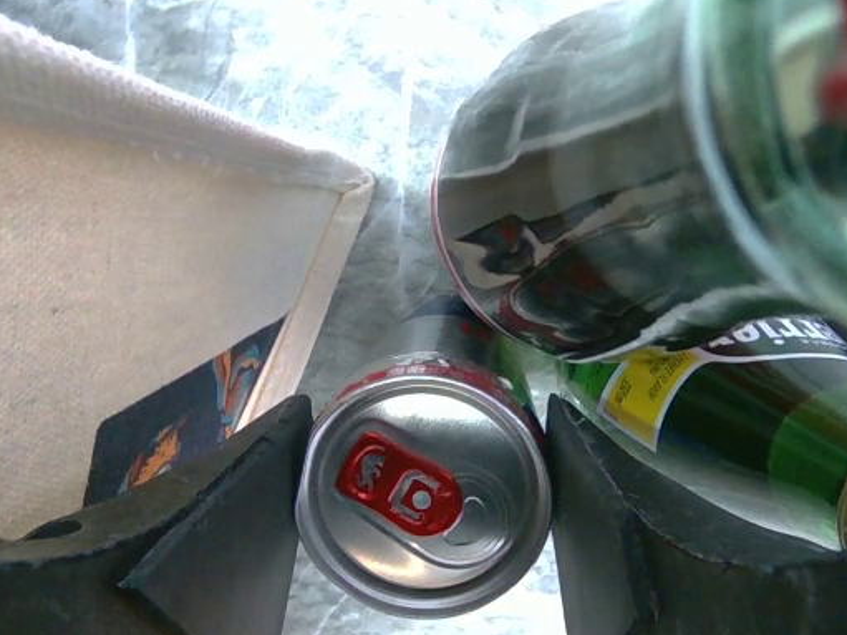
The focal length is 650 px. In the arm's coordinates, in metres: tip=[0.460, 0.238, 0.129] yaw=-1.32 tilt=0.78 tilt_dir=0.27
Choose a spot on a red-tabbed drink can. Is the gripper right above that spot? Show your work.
Red-tabbed drink can: pixel (421, 511)
Going straight down, the gripper lands at: (427, 414)
Error right in the picture ≈ 0.001 m
Error up in the picture ≈ -0.014 m
Picture right, in the arm's axes = (cos(yaw), sin(yaw)) = (cos(-1.32), sin(-1.32)) = (0.248, -0.969)
Picture up, in the arm's axes = (-sin(yaw), cos(yaw)) = (0.969, 0.248)
Move = error right × picture right + error up × picture up = 0.001 × (0.248, -0.969) + (-0.014) × (0.969, 0.248) = (-0.013, -0.004) m
Goal = tip + move = (0.460, 0.238) + (-0.013, -0.004) = (0.447, 0.234) m
Length of the move = √((-0.013)² + (-0.004)²) = 0.014 m
Lined up (within 0.02 m)? 0.014 < 0.02, so yes
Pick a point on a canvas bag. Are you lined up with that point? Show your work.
Canvas bag: pixel (90, 271)
Going straight down, the gripper lands at: (427, 414)
Error right in the picture ≈ -0.043 m
Error up in the picture ≈ 0.032 m
Picture right, in the arm's axes = (cos(yaw), sin(yaw)) = (cos(-1.32), sin(-1.32)) = (0.248, -0.969)
Picture up, in the arm's axes = (-sin(yaw), cos(yaw)) = (0.969, 0.248)
Move = error right × picture right + error up × picture up = -0.043 × (0.248, -0.969) + 0.032 × (0.969, 0.248) = (0.020, 0.050) m
Goal = tip + move = (0.460, 0.238) + (0.020, 0.050) = (0.480, 0.288) m
Length of the move = √(0.020² + 0.050²) = 0.054 m
Lined up (within 0.02 m)? 0.054 ≥ 0.02, so no
